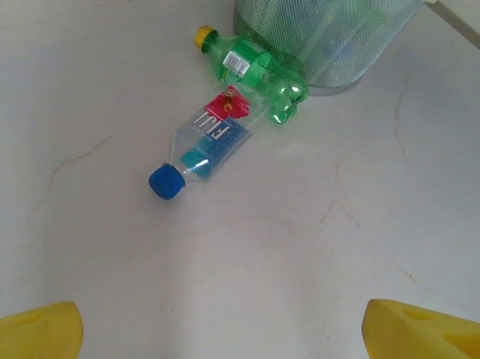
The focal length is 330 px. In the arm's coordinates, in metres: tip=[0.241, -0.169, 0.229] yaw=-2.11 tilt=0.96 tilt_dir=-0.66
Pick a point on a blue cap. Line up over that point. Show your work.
Blue cap: at (167, 181)
Spot straight below the gripper: (180, 354)
Offset right in the image: about -0.021 m
Offset up in the image: about 0.148 m
Image right, in the arm's axes = (cos(yaw), sin(yaw)) = (cos(-2.11), sin(-2.11)) = (-0.513, -0.858)
Image up, in the arm's axes = (-sin(yaw), cos(yaw)) = (0.858, -0.513)
Move = offset right * image right + offset up * image up = -0.021 * (-0.513, -0.858) + 0.148 * (0.858, -0.513) = (0.138, -0.058) m
New position = tip + move = (0.241, -0.169) + (0.138, -0.058) = (0.379, -0.227) m
Distance to move = sqrt(0.138^2 + (-0.058)^2) = 0.150 m
Lined up before moving (within 0.02 m)? 0.150 >= 0.02, so no
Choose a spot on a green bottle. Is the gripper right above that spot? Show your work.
Green bottle: at (238, 61)
Spot straight below the gripper: (180, 354)
Offset right in the image: about 0.050 m
Offset up in the image: about 0.307 m
Image right, in the arm's axes = (cos(yaw), sin(yaw)) = (cos(-2.11), sin(-2.11)) = (-0.513, -0.858)
Image up, in the arm's axes = (-sin(yaw), cos(yaw)) = (0.858, -0.513)
Move = offset right * image right + offset up * image up = 0.050 * (-0.513, -0.858) + 0.307 * (0.858, -0.513) = (0.238, -0.200) m
New position = tip + move = (0.241, -0.169) + (0.238, -0.200) = (0.479, -0.369) m
Distance to move = sqrt(0.238^2 + (-0.200)^2) = 0.311 m
Lined up (within 0.02 m)? 0.311 >= 0.02, so no
